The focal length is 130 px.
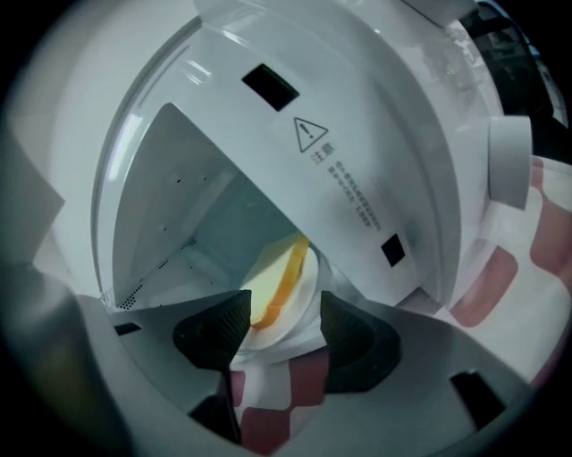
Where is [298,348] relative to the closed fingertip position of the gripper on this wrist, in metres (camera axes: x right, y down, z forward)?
(0.019, 0.070, 0.003)

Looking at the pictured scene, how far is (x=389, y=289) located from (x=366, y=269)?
0.03 metres

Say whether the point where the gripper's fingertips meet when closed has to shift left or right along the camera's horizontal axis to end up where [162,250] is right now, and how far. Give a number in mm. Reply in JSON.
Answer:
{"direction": "left", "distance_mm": 244}

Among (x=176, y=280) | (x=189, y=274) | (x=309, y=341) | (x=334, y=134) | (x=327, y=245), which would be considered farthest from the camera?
(x=189, y=274)

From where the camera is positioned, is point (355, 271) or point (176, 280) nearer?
point (355, 271)

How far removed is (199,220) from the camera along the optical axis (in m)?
0.30

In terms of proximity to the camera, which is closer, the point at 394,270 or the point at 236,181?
the point at 394,270

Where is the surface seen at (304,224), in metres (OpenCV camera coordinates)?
(0.008, -0.001, 0.062)

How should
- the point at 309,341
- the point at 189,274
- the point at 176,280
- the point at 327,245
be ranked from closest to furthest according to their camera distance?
the point at 327,245 < the point at 309,341 < the point at 176,280 < the point at 189,274

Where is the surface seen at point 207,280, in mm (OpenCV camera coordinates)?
(-202, 137, 307)

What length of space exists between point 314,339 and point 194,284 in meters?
0.29

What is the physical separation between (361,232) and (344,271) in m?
0.03

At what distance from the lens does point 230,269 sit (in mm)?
366

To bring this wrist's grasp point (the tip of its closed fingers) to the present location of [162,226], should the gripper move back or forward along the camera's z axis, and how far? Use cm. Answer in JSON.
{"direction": "forward", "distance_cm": 7.6}

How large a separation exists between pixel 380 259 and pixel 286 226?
26.3 cm

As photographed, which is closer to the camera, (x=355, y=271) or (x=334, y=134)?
(x=334, y=134)

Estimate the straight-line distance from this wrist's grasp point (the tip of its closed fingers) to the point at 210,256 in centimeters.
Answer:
32.0

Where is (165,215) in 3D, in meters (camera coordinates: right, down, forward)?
(-0.197, -0.019, 0.178)

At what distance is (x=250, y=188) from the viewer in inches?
11.76

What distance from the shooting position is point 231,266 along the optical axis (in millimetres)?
369

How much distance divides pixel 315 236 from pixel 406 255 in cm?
6.0

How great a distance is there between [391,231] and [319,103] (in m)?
0.07

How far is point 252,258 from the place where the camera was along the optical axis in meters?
0.36

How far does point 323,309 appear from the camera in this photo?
3.34 inches

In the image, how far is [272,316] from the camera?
112 mm

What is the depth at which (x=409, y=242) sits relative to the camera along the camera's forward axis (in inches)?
2.43

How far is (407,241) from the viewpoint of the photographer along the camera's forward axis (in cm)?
6.2
